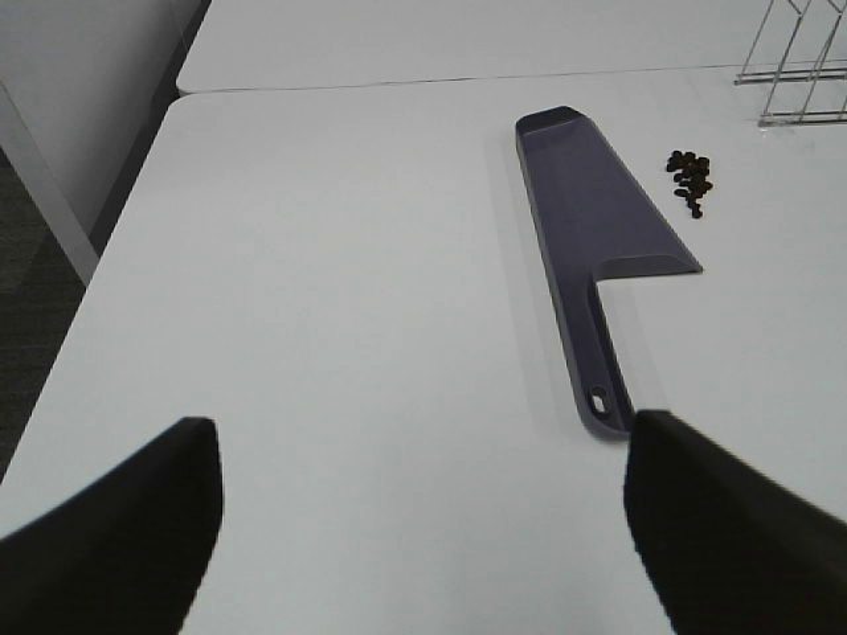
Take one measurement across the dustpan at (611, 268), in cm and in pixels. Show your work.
Physical span ≈ 10.9 cm
Edges: (549, 283), (688, 251)
Span in pixels = √((688 - 549)² + (283 - 251)²) = 143 px
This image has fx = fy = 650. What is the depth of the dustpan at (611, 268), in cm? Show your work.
Distance from the camera = focal length × physical span / span in pixels = 650 × 10.9 / 143 = 49.5 cm
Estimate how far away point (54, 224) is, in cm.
58.4
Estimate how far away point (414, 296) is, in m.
0.478
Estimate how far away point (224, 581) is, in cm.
34.9
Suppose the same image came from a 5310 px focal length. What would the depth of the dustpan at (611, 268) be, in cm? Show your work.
Distance from the camera = focal length × physical span / span in pixels = 5310 × 10.9 / 143 = 404.7 cm
